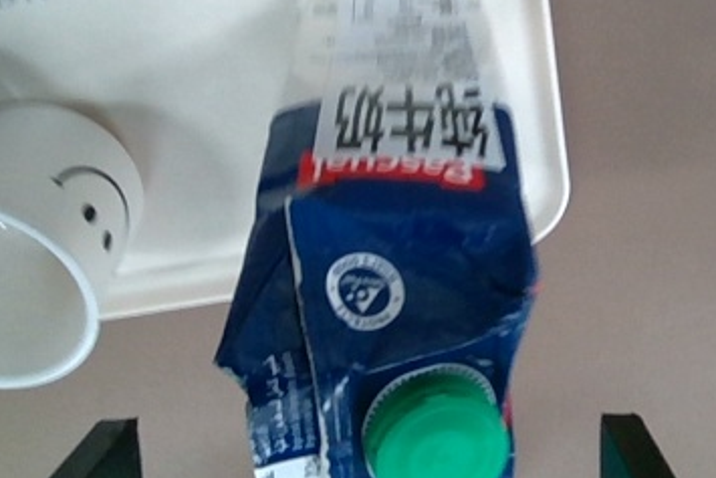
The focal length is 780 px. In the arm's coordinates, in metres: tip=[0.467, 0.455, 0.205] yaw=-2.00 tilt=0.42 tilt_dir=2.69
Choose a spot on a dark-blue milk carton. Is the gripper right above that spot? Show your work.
Dark-blue milk carton: at (388, 303)
Where the gripper would land: (370, 428)
Error right in the picture ~ 0.003 m
Error up in the picture ~ 0.019 m
Picture right, in the arm's axes = (cos(yaw), sin(yaw)) = (cos(-2.00), sin(-2.00)) = (-0.416, -0.909)
Picture up, in the arm's axes = (-sin(yaw), cos(yaw)) = (0.909, -0.416)
Move = error right * picture right + error up * picture up = 0.003 * (-0.416, -0.909) + 0.019 * (0.909, -0.416) = (0.016, -0.011) m
Target = tip + move = (0.467, 0.455) + (0.016, -0.011) = (0.483, 0.444) m
Distance to move = sqrt(0.016**2 + (-0.011)**2) = 0.019 m
Lined up (within 0.02 m)? 0.019 < 0.02, so yes
